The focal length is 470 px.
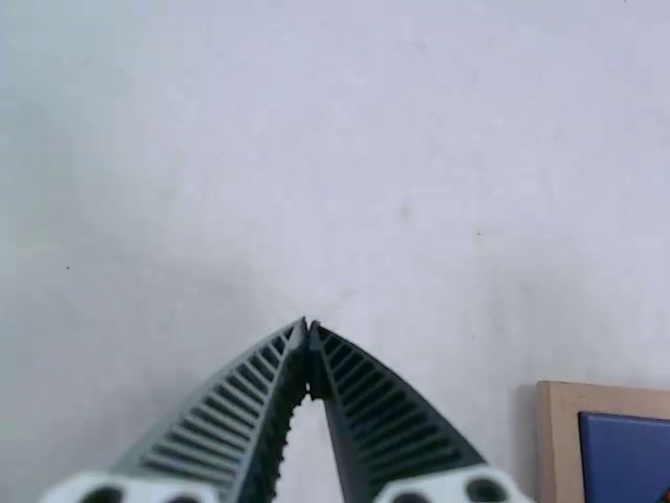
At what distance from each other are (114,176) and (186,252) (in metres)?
0.036

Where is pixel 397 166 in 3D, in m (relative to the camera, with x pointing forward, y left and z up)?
(0.173, -0.027, 0.029)

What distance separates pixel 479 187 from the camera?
0.175 metres

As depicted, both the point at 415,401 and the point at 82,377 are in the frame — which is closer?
the point at 415,401

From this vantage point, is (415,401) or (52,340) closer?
(415,401)

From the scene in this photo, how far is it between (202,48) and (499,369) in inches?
6.09

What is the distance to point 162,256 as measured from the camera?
0.518ft

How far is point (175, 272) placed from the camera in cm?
15.7

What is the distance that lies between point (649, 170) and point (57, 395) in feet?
0.731

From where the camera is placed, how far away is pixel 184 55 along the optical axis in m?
0.174

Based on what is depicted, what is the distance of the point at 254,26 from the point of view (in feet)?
0.589

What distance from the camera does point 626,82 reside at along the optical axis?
0.192 meters

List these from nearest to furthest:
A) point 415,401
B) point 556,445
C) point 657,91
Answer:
1. point 415,401
2. point 556,445
3. point 657,91

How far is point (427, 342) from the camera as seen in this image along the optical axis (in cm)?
16.1

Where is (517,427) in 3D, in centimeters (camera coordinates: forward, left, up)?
(15.6, -6.3, -5.9)

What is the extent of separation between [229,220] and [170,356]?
0.048 m

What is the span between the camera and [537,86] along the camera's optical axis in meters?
0.187
